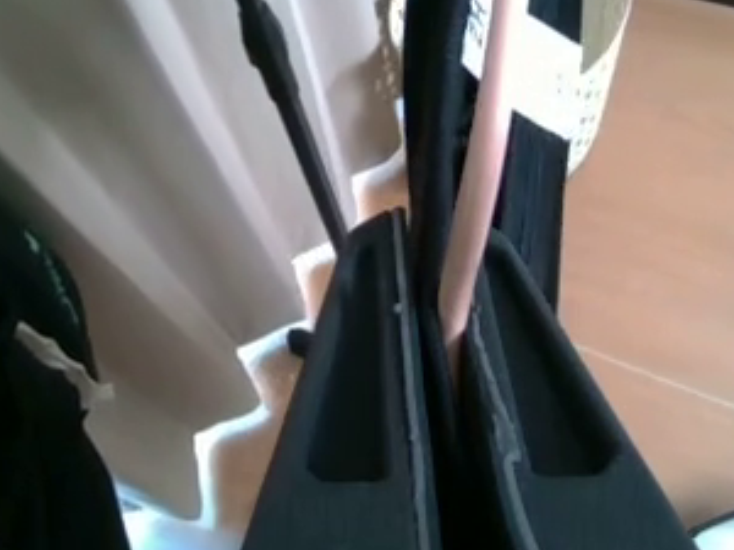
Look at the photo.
What is the depth value of point column 77, row 133? Answer in millimeters. No need to be exact. 785mm
Which one is more in the foreground, point column 304, row 255 or point column 693, row 502? point column 693, row 502
Estimate, in the real 3D scene, the distance from point column 148, row 103 to point column 304, row 255. Answer in millimeters. No need to be exact. 596mm
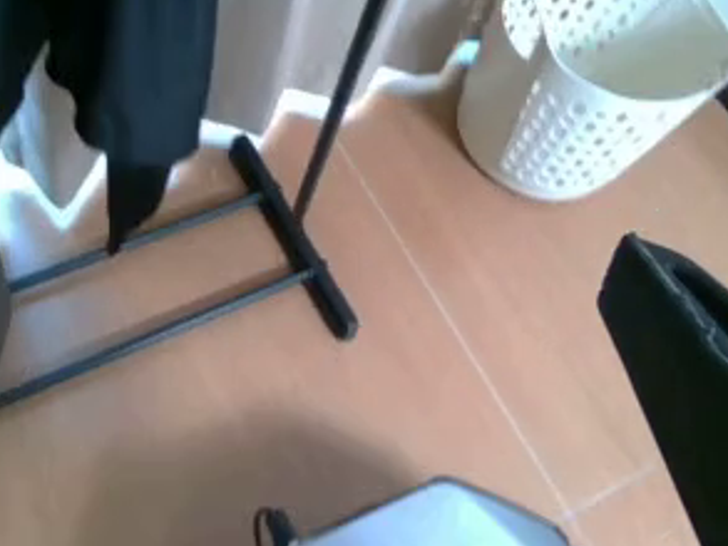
What is the depth value of point column 239, row 16? Answer in millimeters. No need to be exact. 1148mm
Which one is more in the foreground, point column 127, row 522 or point column 691, row 152? point column 127, row 522
Estimate, in the real 3D scene, the distance from point column 232, row 23 to point column 460, row 145. Answer in millimeters. No need to be exact. 545mm
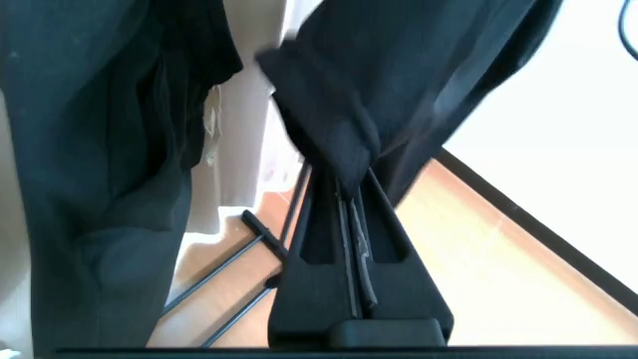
What is the depth value of point column 513, row 278? Answer in millimeters. No need to be exact. 1366mm
Which one is more in the foreground, point column 74, row 167 or point column 598, row 291? point column 74, row 167
Estimate, in the real 3D scene, the distance from point column 602, row 272 to point column 74, row 167. Answer in millimeters. No need to be exact. 1882mm
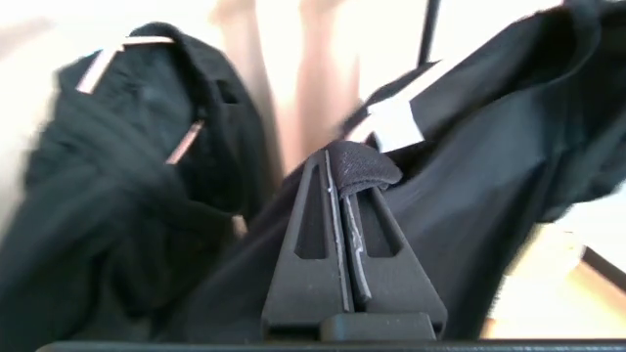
What is the depth value of point column 107, row 276? Answer in millimeters. No need to be exact. 234mm
Which one is more in the foreground, point column 105, row 65 or point column 43, row 22? point column 105, row 65
Estimate, in the real 3D scene, the distance from point column 377, row 23 to point column 105, row 65. Answer in millimeters. No need to be exact. 466mm
